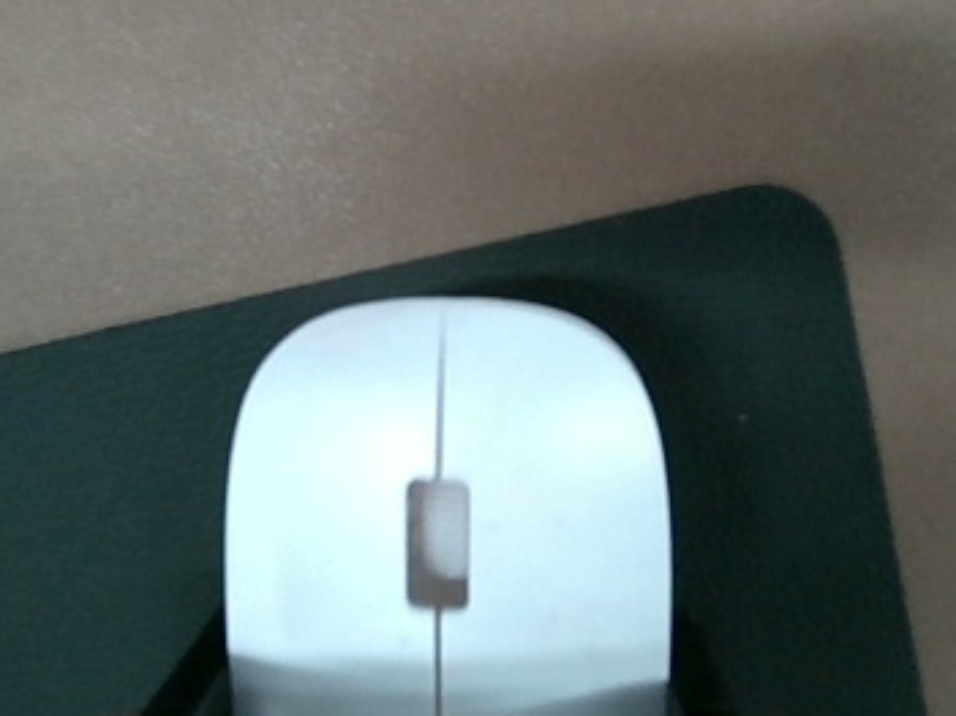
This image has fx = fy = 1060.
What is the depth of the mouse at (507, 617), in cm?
13.4
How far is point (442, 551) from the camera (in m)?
0.13
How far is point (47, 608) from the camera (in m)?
0.17
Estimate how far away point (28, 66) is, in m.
0.16
